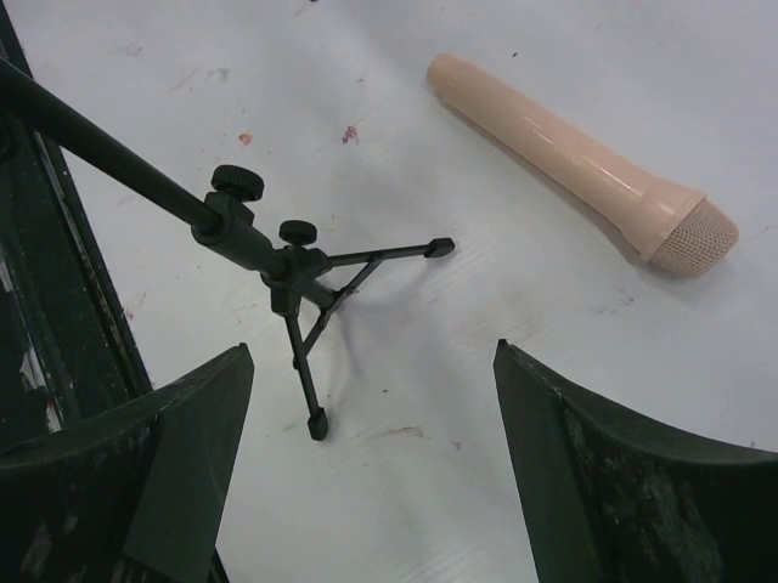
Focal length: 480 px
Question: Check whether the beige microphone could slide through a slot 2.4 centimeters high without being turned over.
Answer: No.

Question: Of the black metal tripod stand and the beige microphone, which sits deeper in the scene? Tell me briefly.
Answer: I'd go with the beige microphone.

